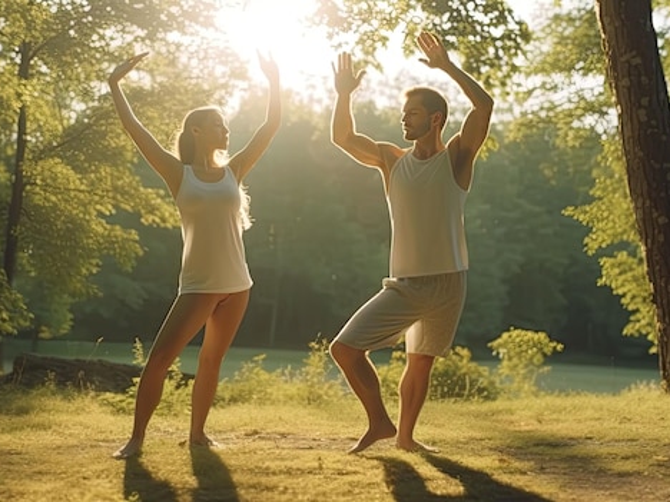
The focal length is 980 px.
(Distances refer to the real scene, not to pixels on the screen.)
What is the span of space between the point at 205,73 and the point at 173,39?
1.19m

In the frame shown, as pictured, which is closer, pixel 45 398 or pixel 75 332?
pixel 45 398

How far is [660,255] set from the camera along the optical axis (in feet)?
34.2

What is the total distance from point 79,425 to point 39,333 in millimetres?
26930

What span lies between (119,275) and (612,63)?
127 feet

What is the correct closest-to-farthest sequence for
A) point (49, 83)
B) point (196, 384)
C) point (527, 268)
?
point (196, 384) < point (49, 83) < point (527, 268)

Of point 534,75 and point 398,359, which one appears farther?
point 534,75

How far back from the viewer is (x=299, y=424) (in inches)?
328

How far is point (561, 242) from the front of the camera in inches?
2338

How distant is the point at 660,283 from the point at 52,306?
25.7 metres

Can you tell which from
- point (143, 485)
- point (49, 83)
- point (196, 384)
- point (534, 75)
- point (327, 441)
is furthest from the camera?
point (534, 75)

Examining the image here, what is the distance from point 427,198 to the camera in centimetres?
561

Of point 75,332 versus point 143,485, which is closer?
point 143,485

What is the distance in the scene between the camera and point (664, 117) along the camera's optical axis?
34.0 ft

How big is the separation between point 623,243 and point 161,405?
150ft

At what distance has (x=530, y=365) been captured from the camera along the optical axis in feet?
49.9

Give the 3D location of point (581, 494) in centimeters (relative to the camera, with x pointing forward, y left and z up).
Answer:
(494, -124, -122)

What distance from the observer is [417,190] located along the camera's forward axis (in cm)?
564

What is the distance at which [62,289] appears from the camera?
68.2ft

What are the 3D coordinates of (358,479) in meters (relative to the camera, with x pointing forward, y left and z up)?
(4.92, -0.12, -1.15)

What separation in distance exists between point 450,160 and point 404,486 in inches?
75.0

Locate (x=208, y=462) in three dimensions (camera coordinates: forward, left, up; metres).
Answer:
(5.30, 0.69, -1.15)

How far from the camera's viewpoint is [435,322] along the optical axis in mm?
5731
